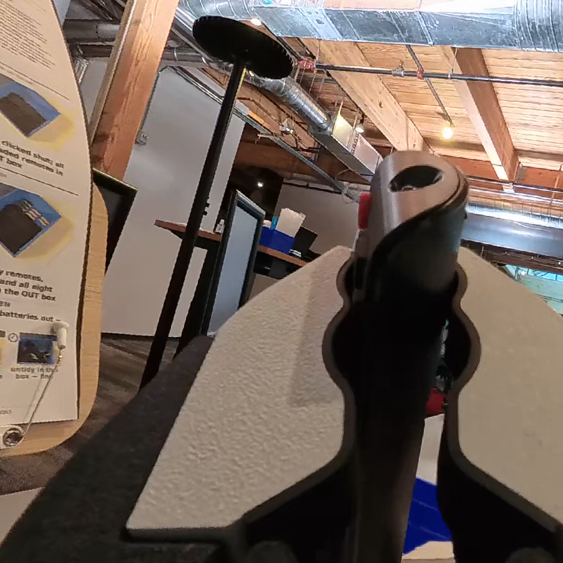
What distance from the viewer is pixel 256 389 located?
0.086m

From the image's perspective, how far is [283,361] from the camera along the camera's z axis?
9.1cm

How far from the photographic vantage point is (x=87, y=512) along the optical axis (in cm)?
7.2

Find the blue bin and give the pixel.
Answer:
(425, 517)

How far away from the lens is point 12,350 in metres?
0.420

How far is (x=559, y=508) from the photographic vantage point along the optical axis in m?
0.058

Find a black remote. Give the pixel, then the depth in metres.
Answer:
(409, 257), 0.098 metres

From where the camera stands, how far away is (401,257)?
9.8 cm
